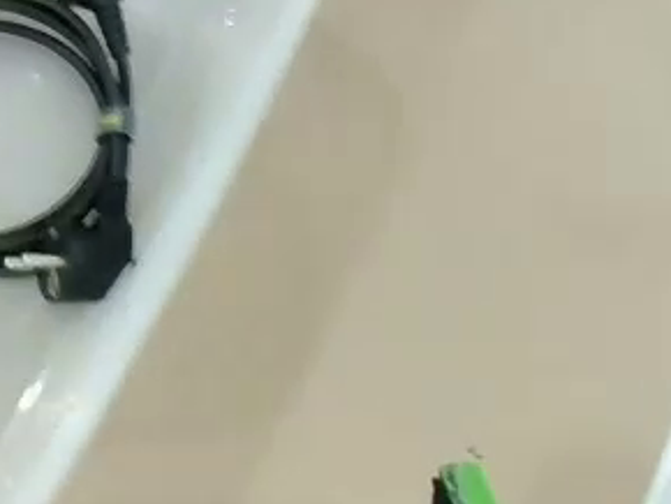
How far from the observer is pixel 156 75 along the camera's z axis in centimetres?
42.5

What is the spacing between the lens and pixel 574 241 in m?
0.501

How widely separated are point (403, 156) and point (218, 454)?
0.636 feet

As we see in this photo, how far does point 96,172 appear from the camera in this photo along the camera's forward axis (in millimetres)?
382

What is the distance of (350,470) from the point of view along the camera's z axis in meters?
0.428

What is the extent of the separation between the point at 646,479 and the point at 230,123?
0.347 m

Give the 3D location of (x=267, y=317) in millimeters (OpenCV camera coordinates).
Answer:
(-35, 34, 429)

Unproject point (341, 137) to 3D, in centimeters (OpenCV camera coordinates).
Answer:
(0.4, -6.3, 46.2)

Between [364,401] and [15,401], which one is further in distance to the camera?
[364,401]

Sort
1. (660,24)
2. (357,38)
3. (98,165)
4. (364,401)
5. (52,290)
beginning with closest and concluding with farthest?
(52,290) < (98,165) < (364,401) < (357,38) < (660,24)

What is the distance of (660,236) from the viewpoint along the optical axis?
0.526m

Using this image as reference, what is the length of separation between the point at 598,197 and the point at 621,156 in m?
0.038

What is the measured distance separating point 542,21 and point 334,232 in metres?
0.210

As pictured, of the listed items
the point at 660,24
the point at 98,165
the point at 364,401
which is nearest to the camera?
the point at 98,165

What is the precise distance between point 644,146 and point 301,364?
0.916ft

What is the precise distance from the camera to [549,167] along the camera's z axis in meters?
0.505

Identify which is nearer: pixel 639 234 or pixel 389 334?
pixel 389 334

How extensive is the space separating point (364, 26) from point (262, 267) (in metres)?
0.158

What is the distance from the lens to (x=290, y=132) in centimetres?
45.3

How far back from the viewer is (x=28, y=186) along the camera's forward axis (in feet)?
1.289

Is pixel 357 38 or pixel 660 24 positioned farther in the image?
pixel 660 24

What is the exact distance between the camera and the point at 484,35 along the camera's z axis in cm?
50.8

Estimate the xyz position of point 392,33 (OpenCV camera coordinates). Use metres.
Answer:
(0.036, -0.129, 0.486)
